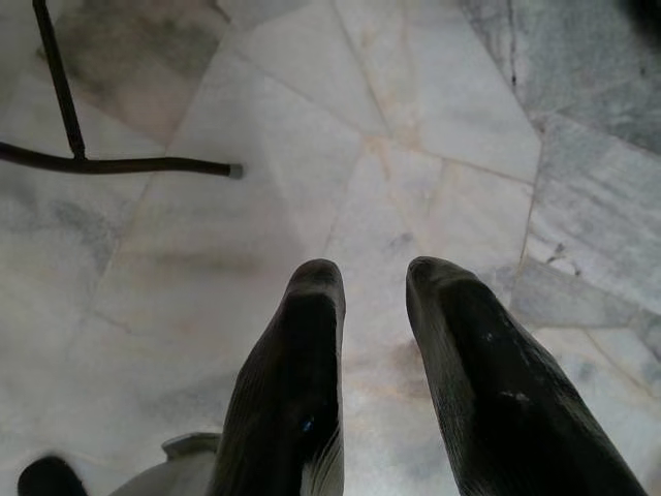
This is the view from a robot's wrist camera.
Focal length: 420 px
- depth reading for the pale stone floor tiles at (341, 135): 0.77 m
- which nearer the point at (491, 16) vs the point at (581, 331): The point at (581, 331)
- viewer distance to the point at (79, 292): 0.68 m
